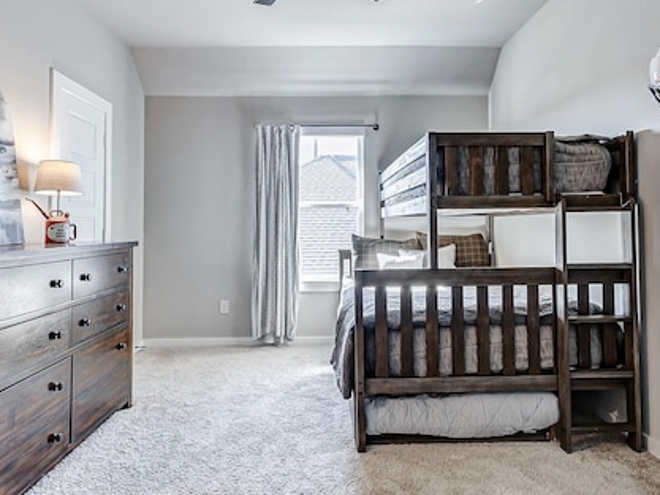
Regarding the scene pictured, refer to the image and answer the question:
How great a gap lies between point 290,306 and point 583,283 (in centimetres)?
267

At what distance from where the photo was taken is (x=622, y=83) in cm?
240

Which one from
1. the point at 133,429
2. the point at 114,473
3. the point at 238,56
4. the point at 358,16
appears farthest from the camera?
the point at 238,56

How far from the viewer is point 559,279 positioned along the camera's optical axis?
7.77ft

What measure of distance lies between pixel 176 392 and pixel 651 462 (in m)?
2.68

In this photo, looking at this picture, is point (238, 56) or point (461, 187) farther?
point (238, 56)

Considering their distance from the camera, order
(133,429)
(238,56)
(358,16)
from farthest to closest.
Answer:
(238,56)
(358,16)
(133,429)

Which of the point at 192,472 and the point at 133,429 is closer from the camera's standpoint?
the point at 192,472

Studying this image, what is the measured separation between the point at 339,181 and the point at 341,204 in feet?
0.76

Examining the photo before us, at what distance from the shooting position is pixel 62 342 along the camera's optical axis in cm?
225

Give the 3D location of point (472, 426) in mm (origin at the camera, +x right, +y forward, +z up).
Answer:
(703, 2413, -874)

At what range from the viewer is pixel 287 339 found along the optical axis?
177 inches

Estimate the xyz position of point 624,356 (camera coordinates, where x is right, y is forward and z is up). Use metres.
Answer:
(1.47, 2.41, -0.54)

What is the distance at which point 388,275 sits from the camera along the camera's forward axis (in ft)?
7.78

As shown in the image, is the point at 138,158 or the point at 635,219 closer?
the point at 635,219

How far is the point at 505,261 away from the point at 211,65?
10.3 ft

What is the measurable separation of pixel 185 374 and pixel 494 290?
232cm

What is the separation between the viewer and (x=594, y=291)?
2.75 m

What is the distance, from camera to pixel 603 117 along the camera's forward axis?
2.59m

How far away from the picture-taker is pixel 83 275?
242 centimetres

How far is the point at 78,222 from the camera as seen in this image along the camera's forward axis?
3376mm

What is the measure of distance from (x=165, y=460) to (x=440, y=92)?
3787 millimetres

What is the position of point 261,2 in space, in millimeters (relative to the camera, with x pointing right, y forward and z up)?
(-377, 2589, 1364)
